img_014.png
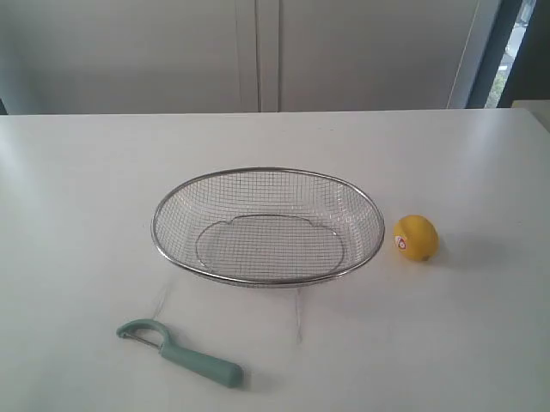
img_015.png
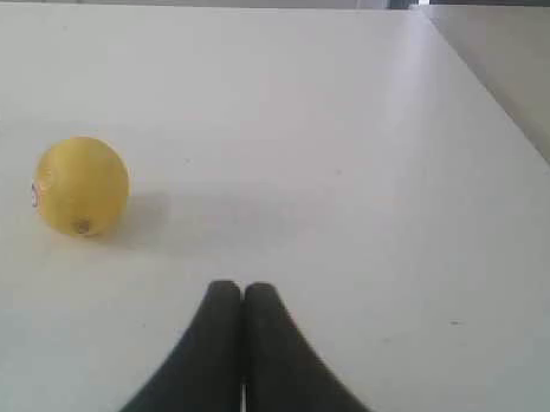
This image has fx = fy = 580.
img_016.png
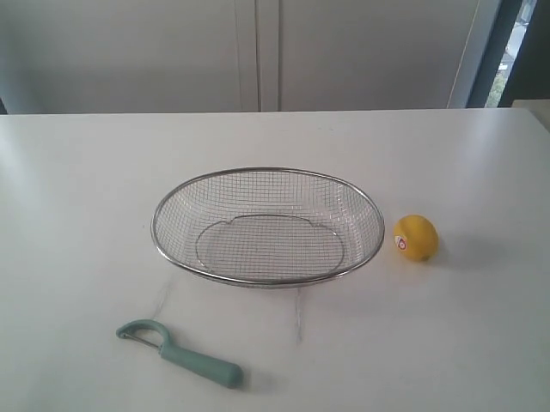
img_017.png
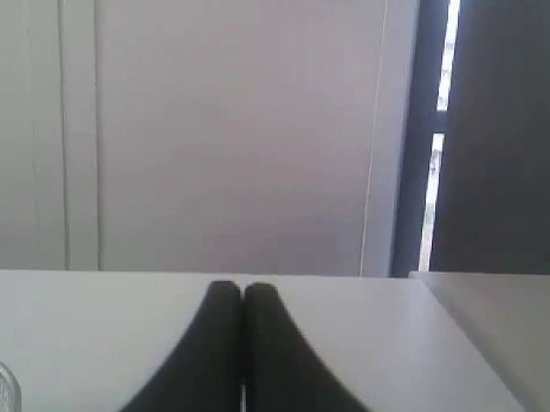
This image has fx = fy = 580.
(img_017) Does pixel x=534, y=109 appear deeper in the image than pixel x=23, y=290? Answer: yes
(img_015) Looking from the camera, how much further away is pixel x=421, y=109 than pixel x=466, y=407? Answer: 23.0cm
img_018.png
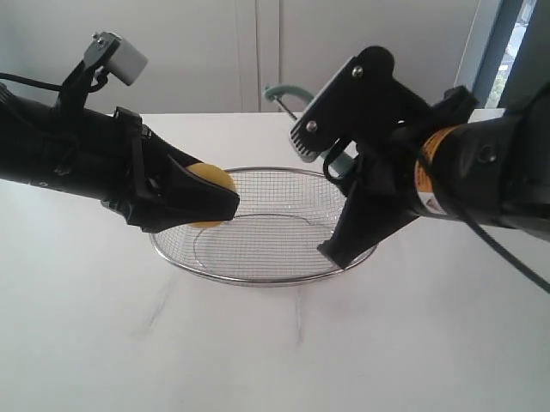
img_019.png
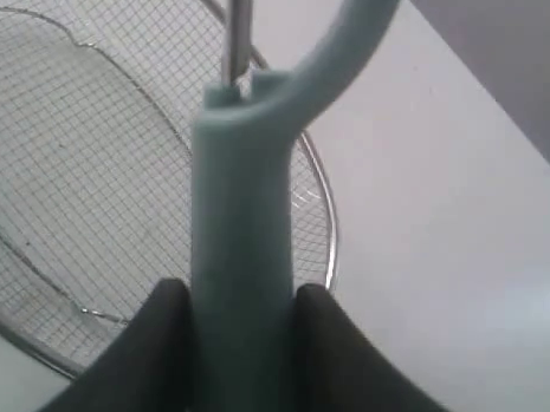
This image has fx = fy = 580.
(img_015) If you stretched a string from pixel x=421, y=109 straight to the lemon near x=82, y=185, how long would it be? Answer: 32.1cm
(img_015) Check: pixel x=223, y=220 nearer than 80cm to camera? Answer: yes
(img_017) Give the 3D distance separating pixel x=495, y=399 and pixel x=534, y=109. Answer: 57.6cm
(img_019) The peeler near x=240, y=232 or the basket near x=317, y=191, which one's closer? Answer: the peeler
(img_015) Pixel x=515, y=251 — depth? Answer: 38.8cm
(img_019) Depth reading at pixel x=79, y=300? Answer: 31.1cm
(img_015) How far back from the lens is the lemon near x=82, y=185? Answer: 33.0cm
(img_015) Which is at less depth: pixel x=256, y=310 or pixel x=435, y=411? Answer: pixel x=256, y=310
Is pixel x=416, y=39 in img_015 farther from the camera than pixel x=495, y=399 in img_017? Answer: yes
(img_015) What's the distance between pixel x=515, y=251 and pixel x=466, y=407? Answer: 12.8cm
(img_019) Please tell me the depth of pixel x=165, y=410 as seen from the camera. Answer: 9.0cm
